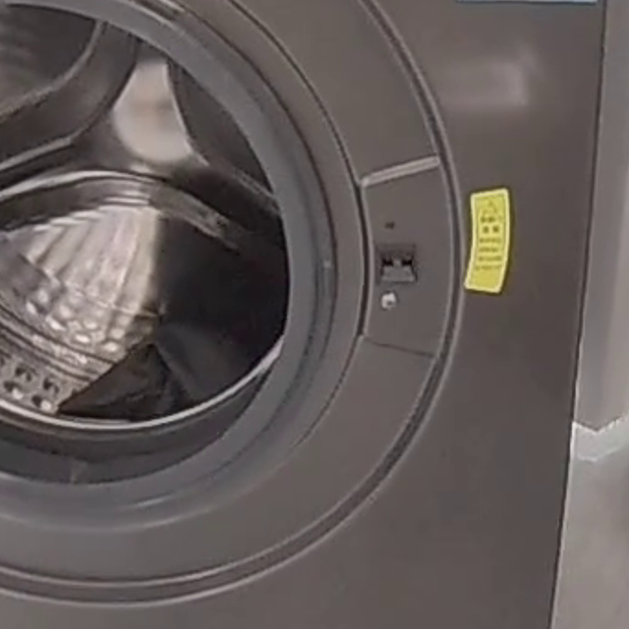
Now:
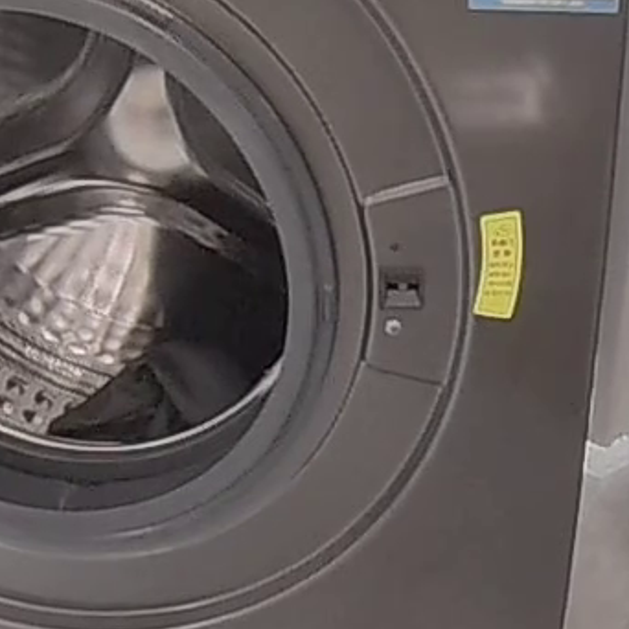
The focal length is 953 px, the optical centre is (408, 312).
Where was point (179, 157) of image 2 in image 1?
[182, 148]
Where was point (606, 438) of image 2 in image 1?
[596, 422]
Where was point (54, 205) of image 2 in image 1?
[60, 196]
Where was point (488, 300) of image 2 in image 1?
[478, 275]
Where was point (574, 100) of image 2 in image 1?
[558, 85]
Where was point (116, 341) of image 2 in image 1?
[120, 328]
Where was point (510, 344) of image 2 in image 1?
[499, 318]
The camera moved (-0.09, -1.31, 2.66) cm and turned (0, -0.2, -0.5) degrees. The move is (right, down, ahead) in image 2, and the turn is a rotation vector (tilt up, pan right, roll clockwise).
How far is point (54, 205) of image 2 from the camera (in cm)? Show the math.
In image 1: (60, 196)
Lens distortion: too large to triangulate
Depth ~ 74.6 cm
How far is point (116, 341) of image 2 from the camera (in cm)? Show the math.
In image 1: (120, 328)
Lens distortion: too large to triangulate
Depth ~ 78.5 cm
